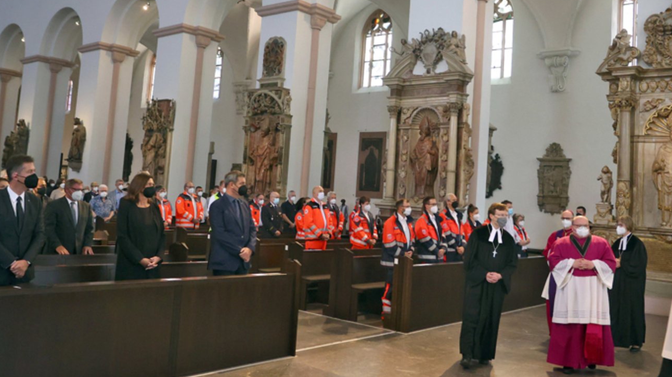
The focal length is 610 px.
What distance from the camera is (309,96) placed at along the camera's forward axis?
50.0 ft

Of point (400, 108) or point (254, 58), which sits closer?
point (400, 108)

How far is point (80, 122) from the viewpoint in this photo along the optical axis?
65.7ft

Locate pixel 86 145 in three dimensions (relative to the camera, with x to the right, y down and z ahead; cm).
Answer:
(-775, -133, 1964)

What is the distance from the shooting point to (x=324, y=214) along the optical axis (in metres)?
10.9

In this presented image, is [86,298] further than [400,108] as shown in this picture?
No

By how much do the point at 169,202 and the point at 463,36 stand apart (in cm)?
784

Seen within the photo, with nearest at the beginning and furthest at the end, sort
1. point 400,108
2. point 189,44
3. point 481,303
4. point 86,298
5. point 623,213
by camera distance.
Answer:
1. point 86,298
2. point 481,303
3. point 623,213
4. point 400,108
5. point 189,44

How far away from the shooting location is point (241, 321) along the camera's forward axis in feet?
18.7

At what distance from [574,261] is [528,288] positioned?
4.60 meters

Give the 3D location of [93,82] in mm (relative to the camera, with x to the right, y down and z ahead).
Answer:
(-7671, -3367, 20020)

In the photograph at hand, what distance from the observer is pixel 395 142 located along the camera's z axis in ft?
42.9

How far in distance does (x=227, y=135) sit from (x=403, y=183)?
14.5 metres

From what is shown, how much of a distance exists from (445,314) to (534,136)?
11.3 meters

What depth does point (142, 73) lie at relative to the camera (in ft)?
100

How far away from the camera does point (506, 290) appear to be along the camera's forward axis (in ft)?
20.4

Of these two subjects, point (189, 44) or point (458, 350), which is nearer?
point (458, 350)

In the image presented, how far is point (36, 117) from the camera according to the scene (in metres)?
22.6

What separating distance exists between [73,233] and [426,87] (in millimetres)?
7667

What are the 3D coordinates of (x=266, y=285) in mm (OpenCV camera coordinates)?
(-664, 942, 5946)

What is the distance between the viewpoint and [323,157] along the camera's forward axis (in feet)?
52.1

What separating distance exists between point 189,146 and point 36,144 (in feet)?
26.3

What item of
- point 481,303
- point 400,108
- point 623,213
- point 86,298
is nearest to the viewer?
point 86,298
